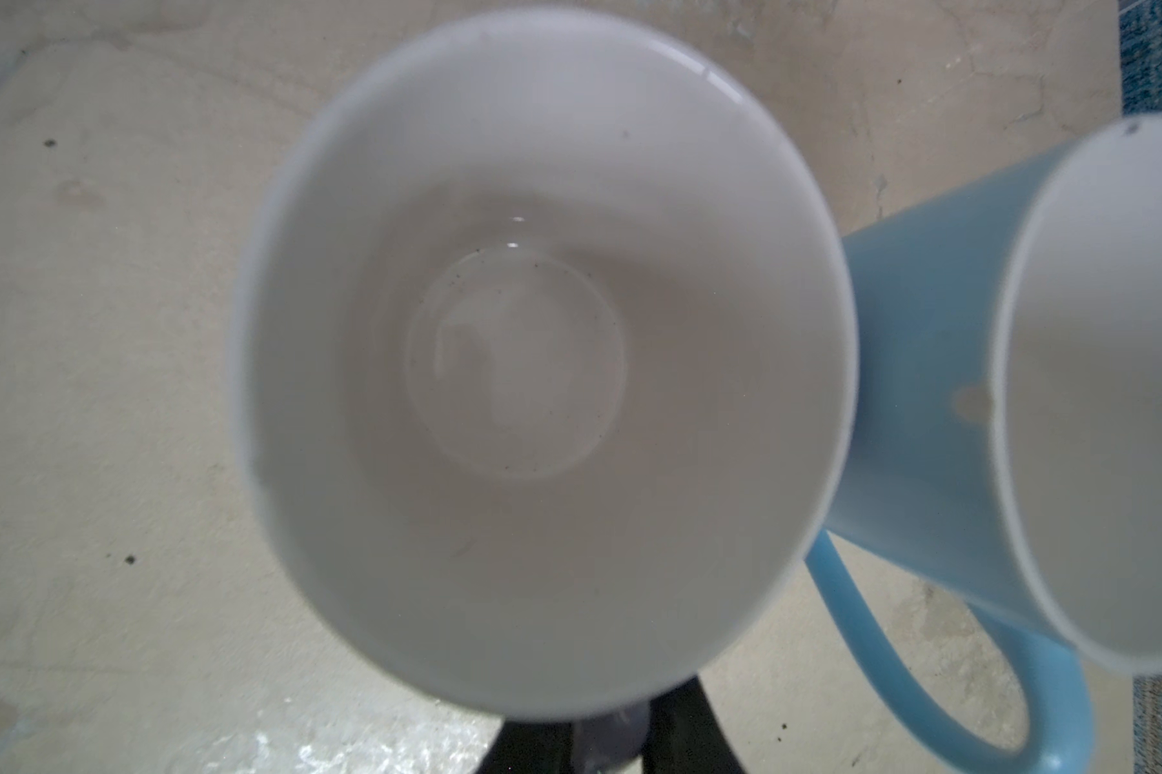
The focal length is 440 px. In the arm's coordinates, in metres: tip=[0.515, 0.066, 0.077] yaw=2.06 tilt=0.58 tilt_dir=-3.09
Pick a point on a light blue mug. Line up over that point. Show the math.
Light blue mug: at (935, 402)
Going straight down, the gripper lands at: (559, 549)
Gap right in the image: about 0.039 m
Gap up in the image: about 0.046 m
Image right, in the arm's axes = (cos(yaw), sin(yaw)) = (cos(2.06), sin(2.06)) = (-0.470, 0.883)
Image up, in the arm's axes = (-sin(yaw), cos(yaw)) = (-0.883, -0.470)
Move = gap right * image right + gap up * image up = 0.039 * (-0.470, 0.883) + 0.046 * (-0.883, -0.470) = (-0.059, 0.013) m
New position = tip + move = (0.515, 0.066) + (-0.059, 0.013) = (0.456, 0.079) m
Length of the move = sqrt((-0.059)^2 + 0.013^2) = 0.060 m
Lined up to begin with (within 0.02 m)? 0.060 >= 0.02, so no
